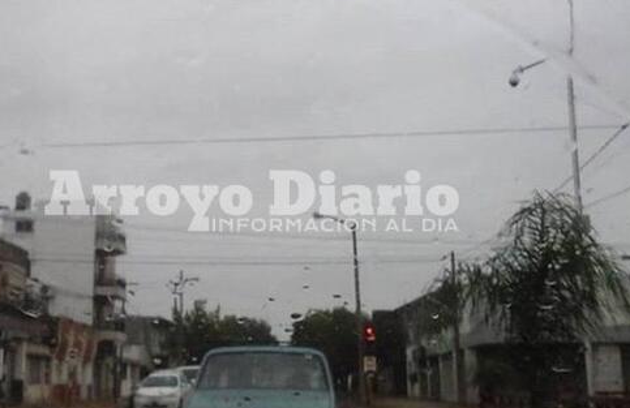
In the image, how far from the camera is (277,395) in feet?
37.6

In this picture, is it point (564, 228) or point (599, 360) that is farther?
point (599, 360)

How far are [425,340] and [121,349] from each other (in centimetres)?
2962

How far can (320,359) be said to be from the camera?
12.5 metres

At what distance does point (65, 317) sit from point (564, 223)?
1961 inches

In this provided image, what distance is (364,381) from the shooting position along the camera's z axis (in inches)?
1559

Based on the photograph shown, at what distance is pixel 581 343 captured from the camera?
497 inches

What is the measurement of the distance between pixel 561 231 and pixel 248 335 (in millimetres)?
26782

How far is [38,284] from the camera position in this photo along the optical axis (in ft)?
194

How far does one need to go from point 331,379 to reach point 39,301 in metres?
47.4

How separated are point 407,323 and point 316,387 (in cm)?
3689

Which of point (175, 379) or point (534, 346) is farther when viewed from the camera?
point (175, 379)

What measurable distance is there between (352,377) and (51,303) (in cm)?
2446

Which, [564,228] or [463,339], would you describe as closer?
[564,228]

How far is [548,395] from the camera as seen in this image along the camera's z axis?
12.5 metres

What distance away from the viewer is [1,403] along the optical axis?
1637 inches

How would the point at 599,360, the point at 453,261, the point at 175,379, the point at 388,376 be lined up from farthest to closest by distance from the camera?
the point at 388,376 > the point at 599,360 > the point at 175,379 > the point at 453,261

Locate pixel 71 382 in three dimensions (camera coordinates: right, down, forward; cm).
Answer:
(-1253, 919, 5410)

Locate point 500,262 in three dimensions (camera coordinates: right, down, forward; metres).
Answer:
(2.17, 0.69, 12.65)

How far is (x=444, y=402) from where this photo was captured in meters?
53.1

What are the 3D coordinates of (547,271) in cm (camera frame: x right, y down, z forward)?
(265, 78, 1235)

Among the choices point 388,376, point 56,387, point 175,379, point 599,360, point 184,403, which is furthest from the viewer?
point 388,376

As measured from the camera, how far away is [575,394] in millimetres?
12576
